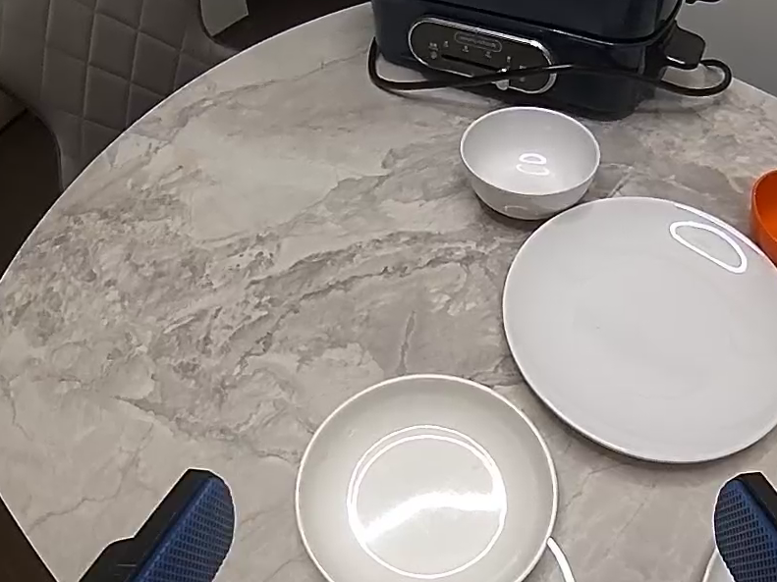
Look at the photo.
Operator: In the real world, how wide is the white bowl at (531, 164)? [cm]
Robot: roughly 11.0 centimeters
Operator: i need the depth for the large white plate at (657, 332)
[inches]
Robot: It's 16.7 inches away.
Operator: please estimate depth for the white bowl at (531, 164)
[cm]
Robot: Estimated at 51.4 centimeters.
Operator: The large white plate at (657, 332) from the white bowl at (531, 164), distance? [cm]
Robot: Looks like 18.7 centimeters.
